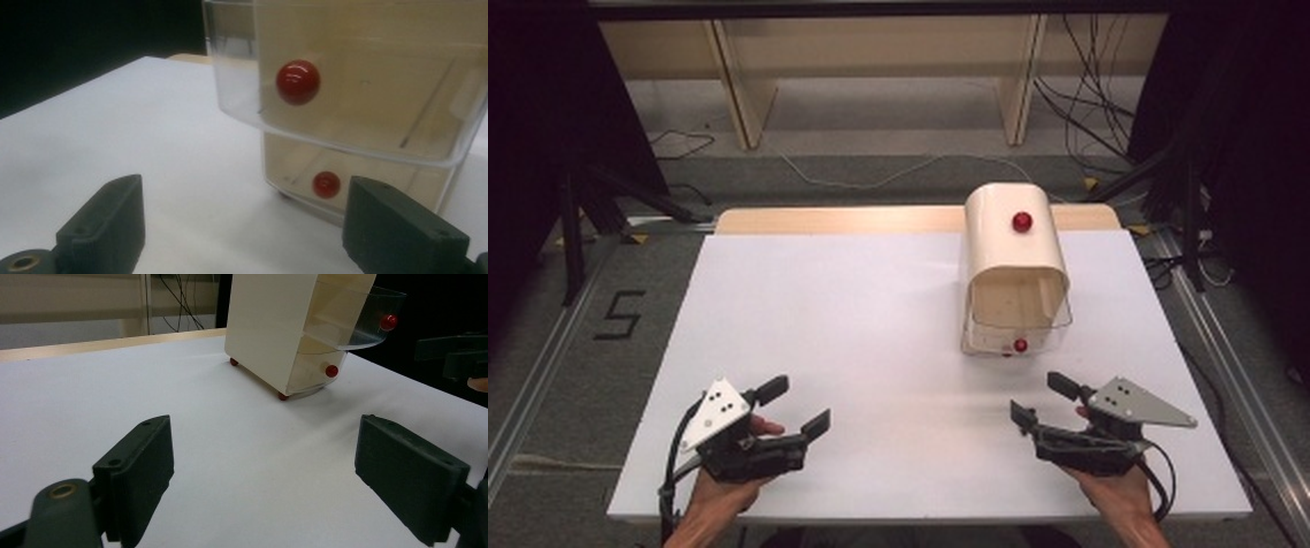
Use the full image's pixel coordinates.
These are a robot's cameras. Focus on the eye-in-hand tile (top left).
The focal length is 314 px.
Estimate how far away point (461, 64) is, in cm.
10.1
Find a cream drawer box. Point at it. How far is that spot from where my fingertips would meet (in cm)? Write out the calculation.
Where the fingertips would meet: pixel (240, 196), depth ≈ 11.2 cm
Cream drawer box: pixel (373, 79), depth ≈ 11.5 cm
Ahead = object depth − fingertip depth = 11.5 − 11.2 = 0.3 cm
Right of the fingertips ≈ 5.0 cm
Down from the fingertips ≈ -4.3 cm
Straight-line distance = √(ahead² + right² + down²) = √(0.3² + 5.0² + (-4.3)²) = 6.6 cm
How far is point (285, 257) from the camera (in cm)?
22.6
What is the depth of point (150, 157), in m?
0.35
